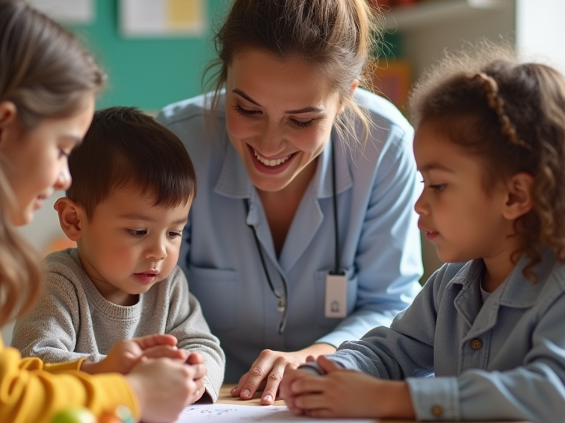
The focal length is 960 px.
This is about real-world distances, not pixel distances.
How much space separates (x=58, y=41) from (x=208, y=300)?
0.87 m

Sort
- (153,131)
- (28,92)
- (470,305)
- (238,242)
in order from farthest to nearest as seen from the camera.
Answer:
(238,242)
(153,131)
(470,305)
(28,92)

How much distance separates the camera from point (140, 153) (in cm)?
158

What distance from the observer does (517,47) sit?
330 centimetres

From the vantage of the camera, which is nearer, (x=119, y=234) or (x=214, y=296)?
(x=119, y=234)

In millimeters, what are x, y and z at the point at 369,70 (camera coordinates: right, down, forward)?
(177, -287, 1959)

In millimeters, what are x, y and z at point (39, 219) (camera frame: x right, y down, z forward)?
(-884, 30, 3479)

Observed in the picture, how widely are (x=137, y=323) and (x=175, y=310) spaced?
8 cm

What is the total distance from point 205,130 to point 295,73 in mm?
340

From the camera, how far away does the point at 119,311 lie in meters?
1.58

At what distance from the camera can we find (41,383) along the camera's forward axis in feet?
3.28

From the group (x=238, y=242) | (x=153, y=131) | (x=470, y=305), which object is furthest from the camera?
(x=238, y=242)

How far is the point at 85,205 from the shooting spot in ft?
5.24

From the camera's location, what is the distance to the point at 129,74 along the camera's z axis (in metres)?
3.63

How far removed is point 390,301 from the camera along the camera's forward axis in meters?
1.92

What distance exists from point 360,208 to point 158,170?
502 millimetres

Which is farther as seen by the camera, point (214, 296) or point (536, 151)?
point (214, 296)

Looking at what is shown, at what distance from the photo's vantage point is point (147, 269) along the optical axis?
1.58 meters

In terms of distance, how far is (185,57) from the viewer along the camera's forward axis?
3.69 m

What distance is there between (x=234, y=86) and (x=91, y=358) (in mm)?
555

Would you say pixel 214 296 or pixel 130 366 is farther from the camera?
pixel 214 296

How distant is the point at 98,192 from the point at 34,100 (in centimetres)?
47

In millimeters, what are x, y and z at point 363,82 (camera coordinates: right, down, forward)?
(161, -258, 1921)
